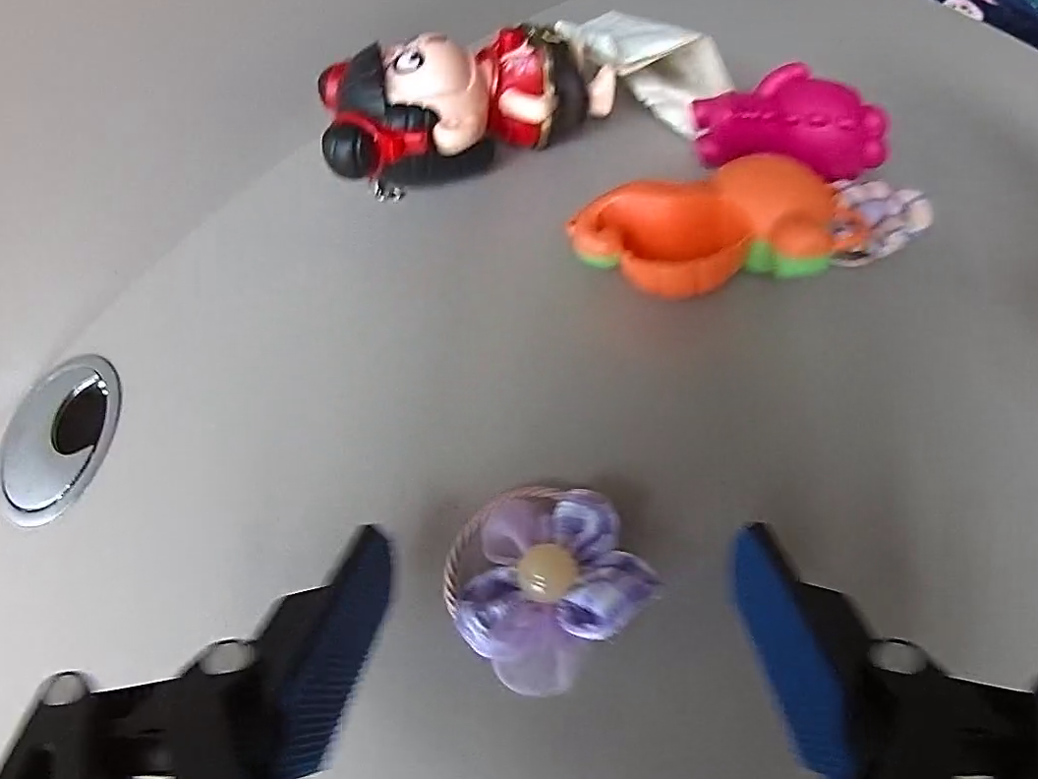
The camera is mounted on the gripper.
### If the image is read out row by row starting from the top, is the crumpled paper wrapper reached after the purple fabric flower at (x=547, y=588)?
No

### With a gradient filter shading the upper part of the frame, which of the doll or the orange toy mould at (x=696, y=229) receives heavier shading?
The doll

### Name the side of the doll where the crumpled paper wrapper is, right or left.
Right

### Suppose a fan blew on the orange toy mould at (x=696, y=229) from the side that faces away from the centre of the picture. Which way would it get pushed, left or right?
Left

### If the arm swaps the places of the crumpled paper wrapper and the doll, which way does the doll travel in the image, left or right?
Right

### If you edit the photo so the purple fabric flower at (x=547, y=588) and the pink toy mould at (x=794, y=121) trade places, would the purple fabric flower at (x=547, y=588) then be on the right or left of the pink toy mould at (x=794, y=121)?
Right

